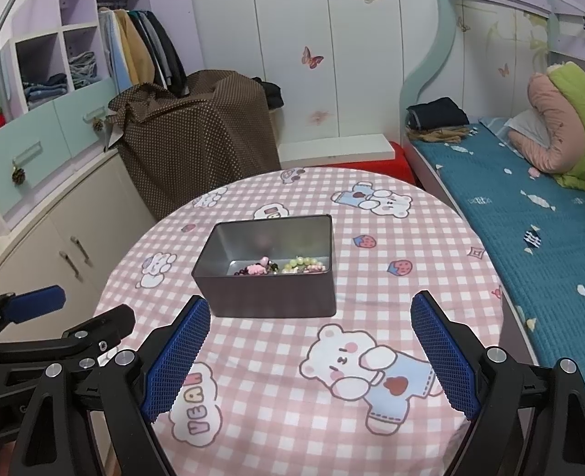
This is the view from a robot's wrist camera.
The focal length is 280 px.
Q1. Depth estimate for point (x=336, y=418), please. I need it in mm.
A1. 204 mm.

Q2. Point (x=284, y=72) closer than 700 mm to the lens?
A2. No.

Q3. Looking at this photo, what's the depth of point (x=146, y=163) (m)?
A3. 0.997 m.

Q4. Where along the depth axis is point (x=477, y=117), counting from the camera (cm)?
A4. 139.8 cm.

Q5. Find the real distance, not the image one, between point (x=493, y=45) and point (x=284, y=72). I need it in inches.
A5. 51.6 in.

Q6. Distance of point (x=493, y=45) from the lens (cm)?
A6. 107.1 cm.

